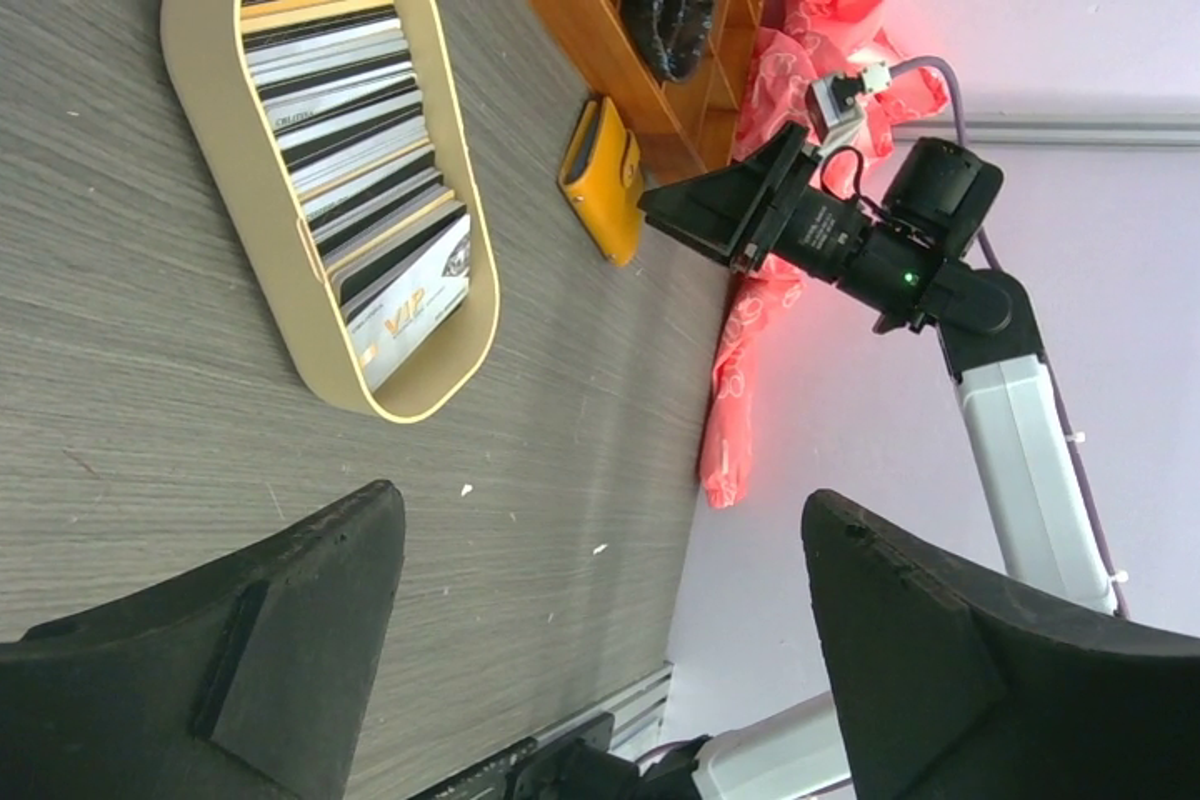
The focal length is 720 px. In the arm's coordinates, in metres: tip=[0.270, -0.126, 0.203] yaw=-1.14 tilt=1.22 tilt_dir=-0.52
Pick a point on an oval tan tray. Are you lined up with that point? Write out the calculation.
Oval tan tray: pixel (202, 37)
Spot straight below the gripper: (53, 390)
Offset right in the picture: about 0.044 m
Offset up in the picture: about 0.104 m
Picture right, in the arm's axes = (cos(yaw), sin(yaw)) = (cos(-1.14), sin(-1.14)) = (0.418, -0.909)
Picture up, in the arm's axes = (-sin(yaw), cos(yaw)) = (0.909, 0.418)
Move = offset right * picture right + offset up * picture up = 0.044 * (0.418, -0.909) + 0.104 * (0.909, 0.418) = (0.113, 0.003) m
New position = tip + move = (0.270, -0.126) + (0.113, 0.003) = (0.383, -0.123) m
Length of the move = sqrt(0.113^2 + 0.003^2) = 0.113 m
Lined up (within 0.02 m)? 0.113 >= 0.02, so no
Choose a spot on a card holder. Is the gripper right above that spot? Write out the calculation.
Card holder: pixel (599, 175)
Spot straight below the gripper: (53, 390)
Offset right in the picture: about 0.341 m
Offset up in the picture: about 0.067 m
Picture right, in the arm's axes = (cos(yaw), sin(yaw)) = (cos(-1.14), sin(-1.14)) = (0.418, -0.909)
Picture up, in the arm's axes = (-sin(yaw), cos(yaw)) = (0.909, 0.418)
Move = offset right * picture right + offset up * picture up = 0.341 * (0.418, -0.909) + 0.067 * (0.909, 0.418) = (0.203, -0.282) m
New position = tip + move = (0.270, -0.126) + (0.203, -0.282) = (0.473, -0.408) m
Length of the move = sqrt(0.203^2 + (-0.282)^2) = 0.347 m
Lined up (within 0.02 m)? 0.347 >= 0.02, so no
